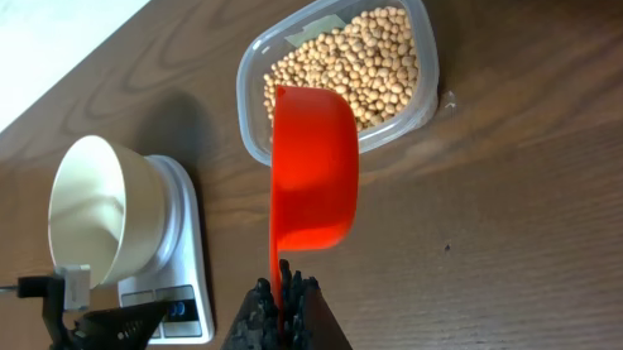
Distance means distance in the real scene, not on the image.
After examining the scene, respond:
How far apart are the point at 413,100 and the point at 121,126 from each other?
46.5 centimetres

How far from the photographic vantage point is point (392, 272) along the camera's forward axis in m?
0.331

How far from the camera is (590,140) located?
27.0 centimetres

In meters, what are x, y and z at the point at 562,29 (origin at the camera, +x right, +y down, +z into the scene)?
(0.165, -0.096, 0.285)

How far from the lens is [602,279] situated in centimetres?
26.1

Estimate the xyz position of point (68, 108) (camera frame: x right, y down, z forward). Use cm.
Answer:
(-42.7, -11.8, 68.0)

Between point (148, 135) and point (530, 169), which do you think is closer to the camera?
point (530, 169)

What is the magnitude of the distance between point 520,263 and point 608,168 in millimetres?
78

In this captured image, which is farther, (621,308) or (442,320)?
(442,320)

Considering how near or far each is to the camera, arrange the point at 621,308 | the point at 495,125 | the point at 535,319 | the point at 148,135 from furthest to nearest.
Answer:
the point at 148,135
the point at 495,125
the point at 535,319
the point at 621,308

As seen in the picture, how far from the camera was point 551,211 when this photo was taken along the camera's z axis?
278 millimetres

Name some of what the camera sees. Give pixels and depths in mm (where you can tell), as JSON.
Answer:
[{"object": "white bowl", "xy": [99, 219], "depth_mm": 489}, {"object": "red scoop", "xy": [312, 173]}, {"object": "tan-yellow beans", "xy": [358, 53], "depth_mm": 305}, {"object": "white scale", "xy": [187, 260], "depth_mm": 434}]

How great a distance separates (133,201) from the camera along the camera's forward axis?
0.379 meters

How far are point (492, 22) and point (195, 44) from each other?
1.114ft

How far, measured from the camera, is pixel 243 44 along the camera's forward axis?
17.78 inches

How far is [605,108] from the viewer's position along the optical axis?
268mm

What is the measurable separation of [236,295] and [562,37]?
0.350 metres

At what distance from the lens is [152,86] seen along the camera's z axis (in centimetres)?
54.3
